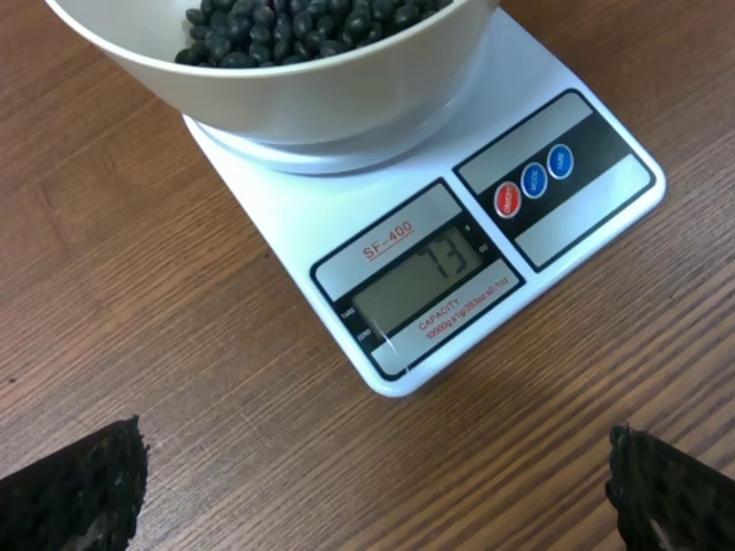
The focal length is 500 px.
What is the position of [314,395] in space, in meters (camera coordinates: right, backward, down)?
(-0.022, -0.207, 0.050)

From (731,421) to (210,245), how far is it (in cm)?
23.1

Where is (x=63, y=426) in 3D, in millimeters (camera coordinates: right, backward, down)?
(-129, -215, 64)

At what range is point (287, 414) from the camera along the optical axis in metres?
0.21

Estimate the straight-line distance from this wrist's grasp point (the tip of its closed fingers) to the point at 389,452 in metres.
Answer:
0.11

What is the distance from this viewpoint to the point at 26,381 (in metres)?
0.22

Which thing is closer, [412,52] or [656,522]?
[656,522]

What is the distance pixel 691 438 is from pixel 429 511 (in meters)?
0.10

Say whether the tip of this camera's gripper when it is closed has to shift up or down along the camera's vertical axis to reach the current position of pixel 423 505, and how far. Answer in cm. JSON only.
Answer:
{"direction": "down", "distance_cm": 5.5}

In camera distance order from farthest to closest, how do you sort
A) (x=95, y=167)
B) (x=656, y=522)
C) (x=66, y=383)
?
(x=95, y=167) → (x=66, y=383) → (x=656, y=522)

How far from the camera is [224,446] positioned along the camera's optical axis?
20.5cm

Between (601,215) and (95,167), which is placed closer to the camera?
(601,215)

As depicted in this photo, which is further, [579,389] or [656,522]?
[579,389]

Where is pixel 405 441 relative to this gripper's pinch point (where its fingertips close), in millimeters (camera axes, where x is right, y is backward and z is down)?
(12, -102, 32)

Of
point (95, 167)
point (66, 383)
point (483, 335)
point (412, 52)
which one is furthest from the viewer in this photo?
point (95, 167)

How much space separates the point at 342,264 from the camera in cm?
19.9

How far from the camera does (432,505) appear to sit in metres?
0.19

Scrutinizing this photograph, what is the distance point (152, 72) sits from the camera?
0.447ft

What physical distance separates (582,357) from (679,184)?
9.4 centimetres

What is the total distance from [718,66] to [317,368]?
9.47 inches

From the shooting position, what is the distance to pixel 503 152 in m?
0.21

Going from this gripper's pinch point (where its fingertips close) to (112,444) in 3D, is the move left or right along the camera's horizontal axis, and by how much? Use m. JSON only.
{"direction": "left", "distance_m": 0.047}

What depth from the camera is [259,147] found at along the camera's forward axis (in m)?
0.20

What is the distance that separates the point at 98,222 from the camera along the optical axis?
0.24 m

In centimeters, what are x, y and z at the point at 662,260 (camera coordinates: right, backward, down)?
(12.7, -20.8, -0.6)

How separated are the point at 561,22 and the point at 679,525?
250 mm

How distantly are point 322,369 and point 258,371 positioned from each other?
2.8cm
